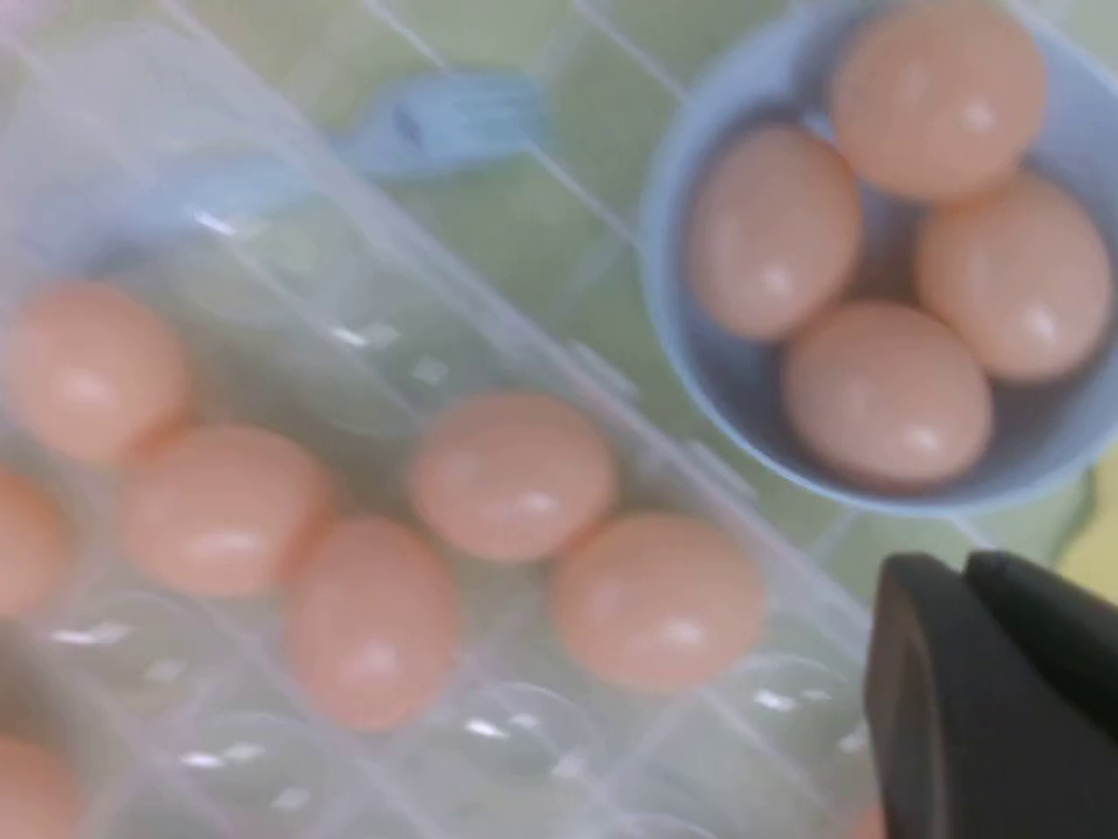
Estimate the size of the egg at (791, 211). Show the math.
Actual size ≈ 5.3 cm
Edge pixels: (700, 303), (842, 161)
Size in pixels = sqrt((842 - 700)^2 + (303 - 161)^2) = 201 px
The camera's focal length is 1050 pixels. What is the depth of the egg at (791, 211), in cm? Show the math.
Distance from the camera = focal length * actual size / size in pixels = 1050 * 5.3 / 201 = 27.7 cm
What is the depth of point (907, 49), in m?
0.26
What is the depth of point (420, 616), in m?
0.28
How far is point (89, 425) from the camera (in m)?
0.29
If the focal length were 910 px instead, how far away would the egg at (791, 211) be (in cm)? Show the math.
Distance from the camera = focal length * actual size / size in pixels = 910 * 5.3 / 201 = 24.0 cm
